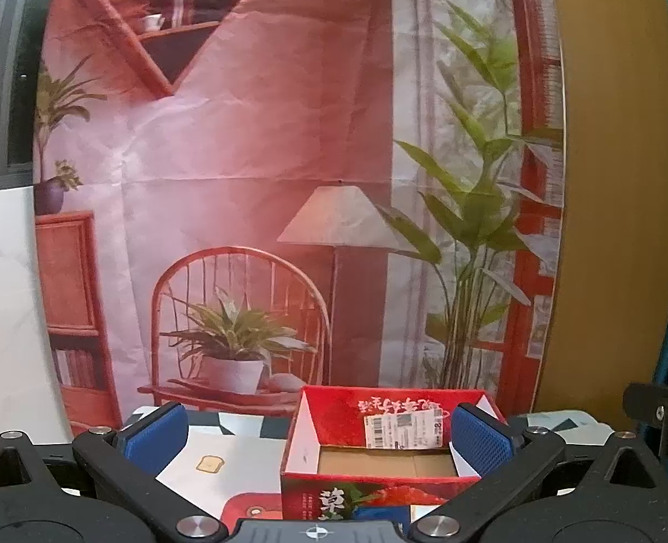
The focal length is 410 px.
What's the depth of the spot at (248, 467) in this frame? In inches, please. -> The depth is 24.0 inches.
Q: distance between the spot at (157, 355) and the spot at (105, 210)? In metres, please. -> roughly 0.366 metres
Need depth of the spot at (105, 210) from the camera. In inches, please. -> Estimated at 32.7 inches.
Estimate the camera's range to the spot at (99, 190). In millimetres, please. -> Its depth is about 821 millimetres.
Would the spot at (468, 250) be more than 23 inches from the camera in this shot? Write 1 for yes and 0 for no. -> 1
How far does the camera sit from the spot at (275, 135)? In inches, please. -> The depth is 31.5 inches.
